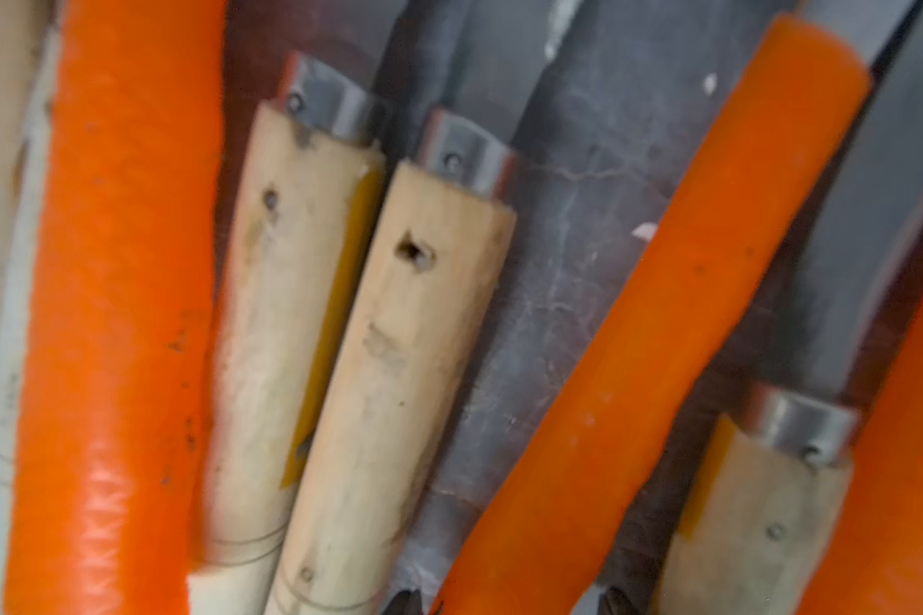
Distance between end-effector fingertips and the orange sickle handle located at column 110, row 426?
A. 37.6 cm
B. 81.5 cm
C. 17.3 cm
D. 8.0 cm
D. 8.0 cm
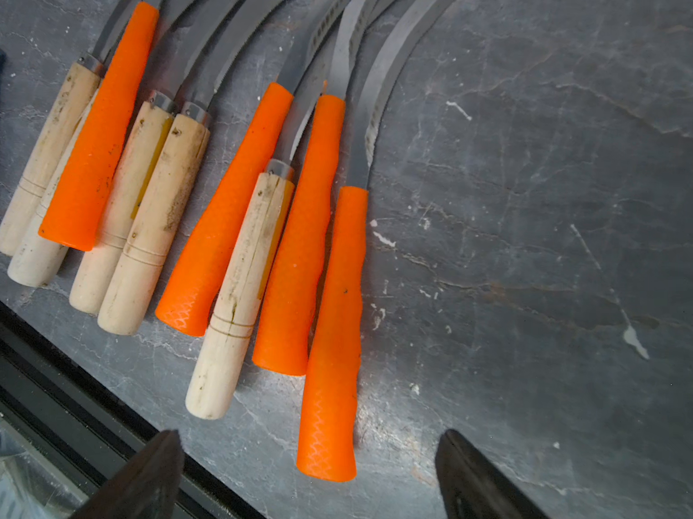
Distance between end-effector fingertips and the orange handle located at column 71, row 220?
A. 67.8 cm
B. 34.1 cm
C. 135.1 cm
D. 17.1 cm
D. 17.1 cm
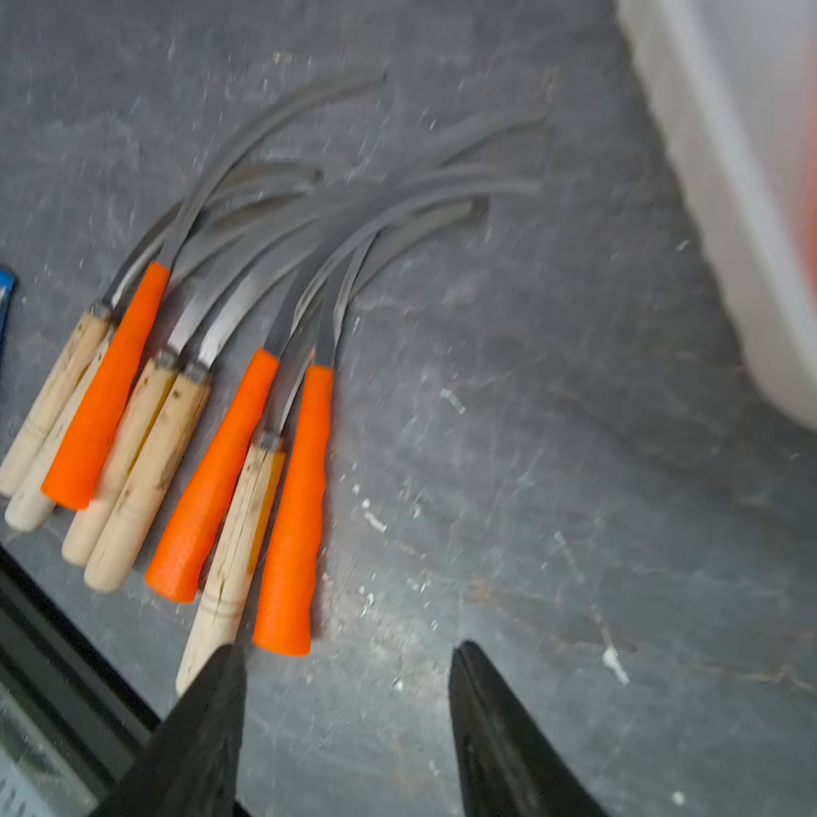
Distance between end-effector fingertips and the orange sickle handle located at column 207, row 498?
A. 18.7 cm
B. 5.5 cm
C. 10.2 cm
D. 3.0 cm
A. 18.7 cm
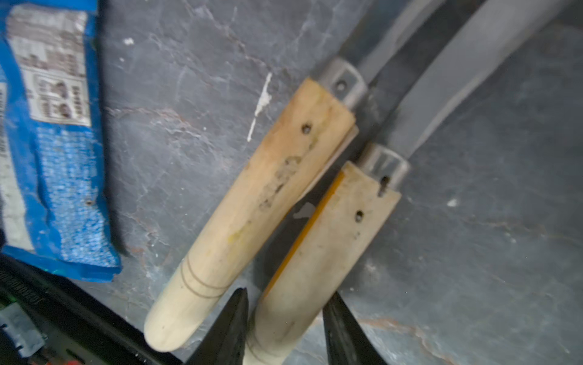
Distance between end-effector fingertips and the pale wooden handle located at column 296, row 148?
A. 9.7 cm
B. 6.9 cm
B. 6.9 cm
